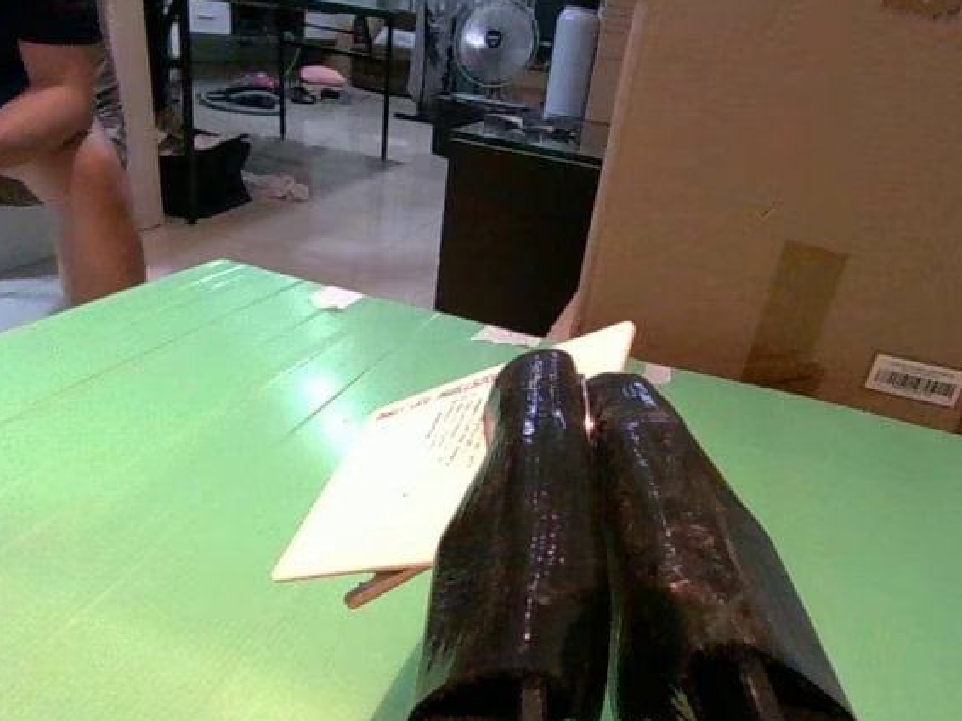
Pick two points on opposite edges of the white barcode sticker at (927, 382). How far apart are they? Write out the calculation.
True size ≈ 6.6 cm
Opposite edges: (871, 370), (961, 390)
Size in the image = √((961 - 871)² + (390 - 370)²) = 92 px
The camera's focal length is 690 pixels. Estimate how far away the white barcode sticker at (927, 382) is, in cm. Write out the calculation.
Depth = focal length × true size / size in the image = 690 × 6.6 / 92 = 49.5 cm
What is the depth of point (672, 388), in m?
0.480
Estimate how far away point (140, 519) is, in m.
0.283
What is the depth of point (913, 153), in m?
0.457
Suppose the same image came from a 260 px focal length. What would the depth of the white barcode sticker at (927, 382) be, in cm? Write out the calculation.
Depth = focal length × true size / size in the image = 260 × 6.6 / 92 = 18.7 cm
